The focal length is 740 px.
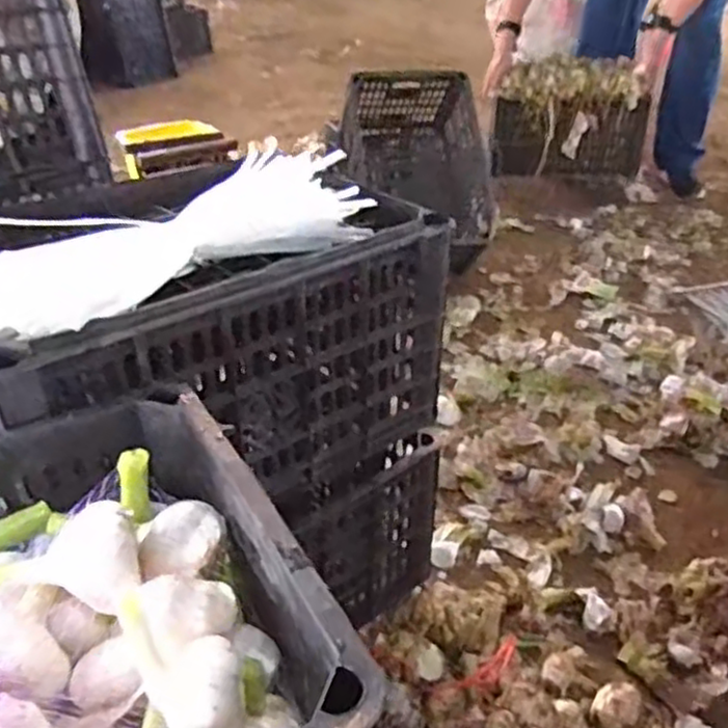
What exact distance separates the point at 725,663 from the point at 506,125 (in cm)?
147.7

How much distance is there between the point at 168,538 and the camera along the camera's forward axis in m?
0.420

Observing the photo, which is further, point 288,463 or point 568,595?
point 568,595

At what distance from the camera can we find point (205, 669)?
1.108ft

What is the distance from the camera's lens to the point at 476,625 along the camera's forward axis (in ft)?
2.852

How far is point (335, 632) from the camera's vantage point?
0.334 m

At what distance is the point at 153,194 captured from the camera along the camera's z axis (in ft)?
2.560

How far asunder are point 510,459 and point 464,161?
91.6 cm

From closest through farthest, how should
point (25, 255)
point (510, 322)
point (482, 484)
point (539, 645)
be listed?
point (25, 255)
point (539, 645)
point (482, 484)
point (510, 322)

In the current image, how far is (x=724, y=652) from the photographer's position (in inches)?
35.56

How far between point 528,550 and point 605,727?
0.318m

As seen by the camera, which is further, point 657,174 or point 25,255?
point 657,174

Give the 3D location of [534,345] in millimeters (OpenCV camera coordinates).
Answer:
(343, -32, 1483)

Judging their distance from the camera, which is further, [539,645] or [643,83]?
[643,83]

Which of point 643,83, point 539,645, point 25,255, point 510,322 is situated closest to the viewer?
point 25,255

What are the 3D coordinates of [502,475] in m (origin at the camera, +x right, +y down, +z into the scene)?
(0.232, 0.188, 1.209)

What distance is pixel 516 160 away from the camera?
80.15 inches

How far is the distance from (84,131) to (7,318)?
52.2 cm

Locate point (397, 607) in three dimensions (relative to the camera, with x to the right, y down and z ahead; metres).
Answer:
(0.043, 0.315, 0.918)

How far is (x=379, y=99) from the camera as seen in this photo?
70.11 inches

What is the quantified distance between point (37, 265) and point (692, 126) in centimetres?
198.7

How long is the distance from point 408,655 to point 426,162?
1.382 meters

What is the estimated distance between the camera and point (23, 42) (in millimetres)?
888
